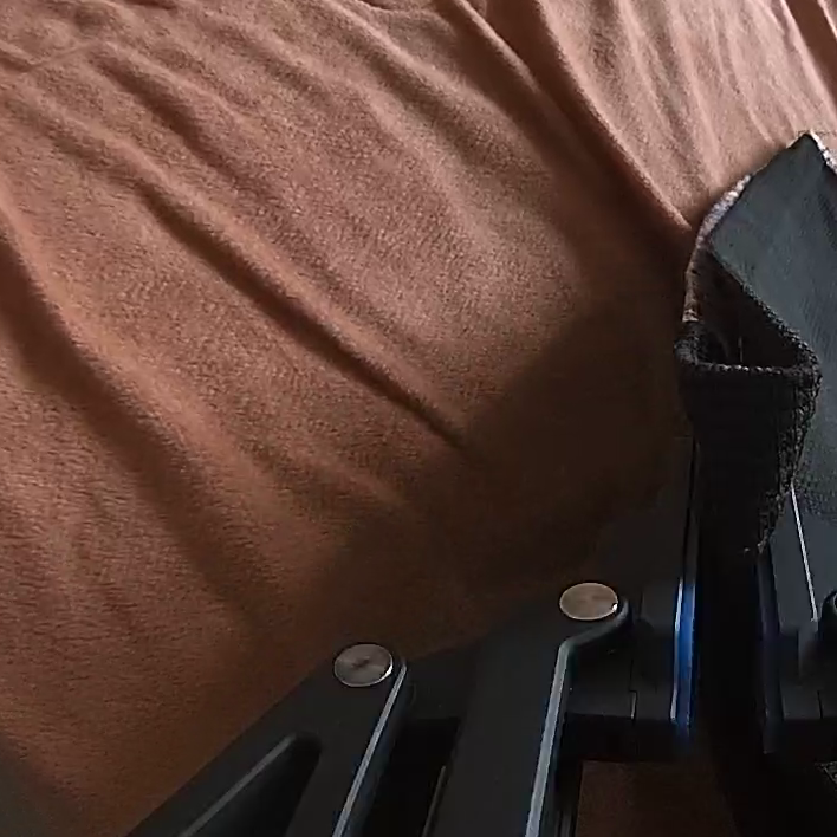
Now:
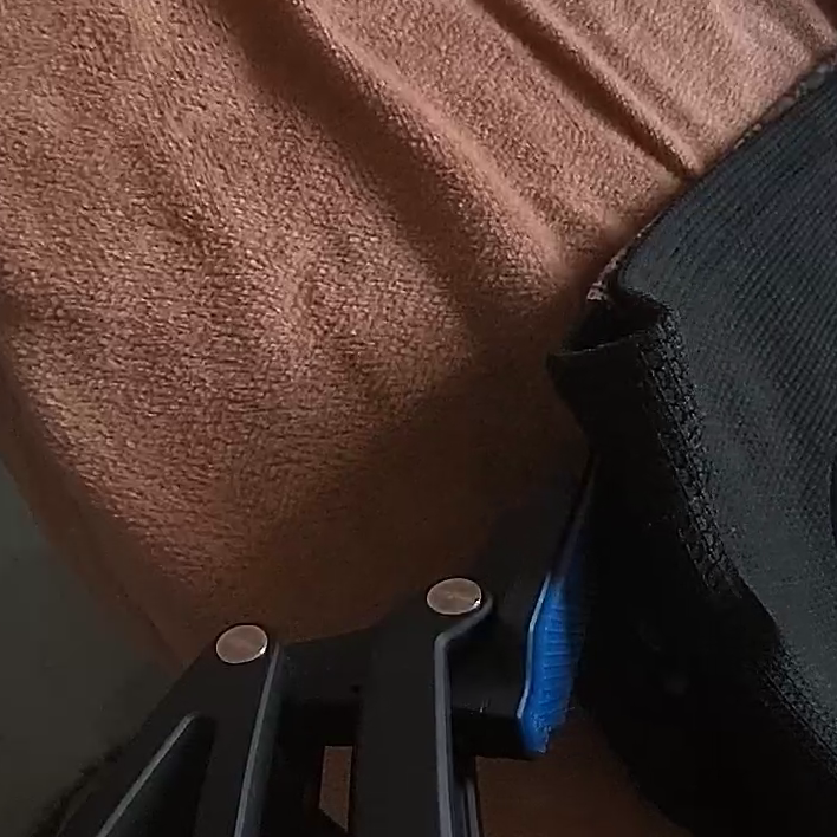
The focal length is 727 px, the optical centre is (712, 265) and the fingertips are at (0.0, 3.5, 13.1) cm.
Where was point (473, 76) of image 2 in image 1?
[200, 339]
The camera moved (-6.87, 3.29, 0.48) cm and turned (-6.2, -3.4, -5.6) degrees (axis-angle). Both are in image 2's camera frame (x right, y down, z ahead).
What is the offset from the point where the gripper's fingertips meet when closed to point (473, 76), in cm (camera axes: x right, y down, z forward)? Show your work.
Same point in image 1: (200, 339)
Lens distortion: too large to triangulate
Depth ≈ 15.6 cm
Right of the camera ≈ -5.5 cm
Down from the camera ≈ -4.3 cm
From the fingertips = (right, down, depth) − fingertips = (-5.5, -4.3, 15.6) − (0.0, 3.5, 13.1) = (-5.5, -7.8, 2.5) cm
Would the fingertips close on that exact spot? no
